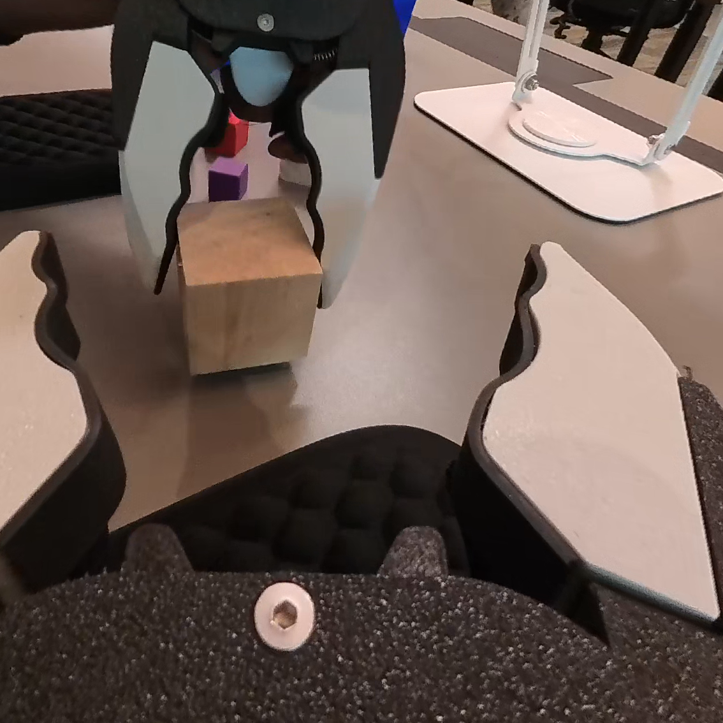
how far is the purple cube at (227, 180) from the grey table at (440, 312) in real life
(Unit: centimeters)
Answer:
14.8 centimeters.
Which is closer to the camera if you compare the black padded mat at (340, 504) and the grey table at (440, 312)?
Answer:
The black padded mat.
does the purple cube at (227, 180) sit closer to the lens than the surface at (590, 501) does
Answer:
Nope.
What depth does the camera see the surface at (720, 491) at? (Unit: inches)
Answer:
3.0 inches.
